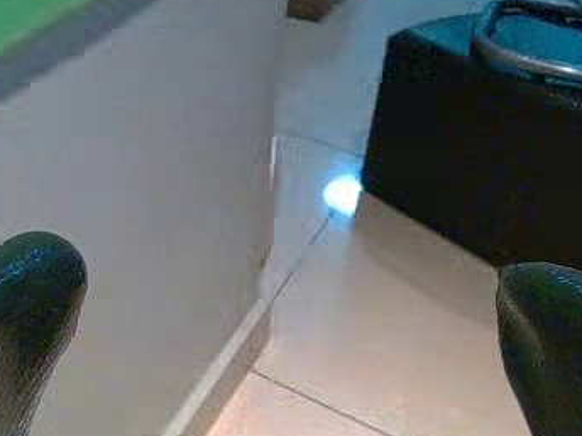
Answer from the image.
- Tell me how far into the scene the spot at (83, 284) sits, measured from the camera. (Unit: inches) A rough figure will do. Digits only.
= 4
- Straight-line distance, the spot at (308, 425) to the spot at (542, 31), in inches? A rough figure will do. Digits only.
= 25
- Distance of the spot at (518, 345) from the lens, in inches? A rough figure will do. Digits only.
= 4
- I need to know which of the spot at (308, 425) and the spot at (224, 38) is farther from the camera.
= spot at (308, 425)
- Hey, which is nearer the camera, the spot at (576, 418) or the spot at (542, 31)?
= spot at (576, 418)
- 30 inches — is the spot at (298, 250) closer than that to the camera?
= No.
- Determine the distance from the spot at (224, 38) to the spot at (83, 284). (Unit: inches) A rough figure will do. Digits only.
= 18
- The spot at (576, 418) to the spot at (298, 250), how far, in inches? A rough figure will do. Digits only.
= 37
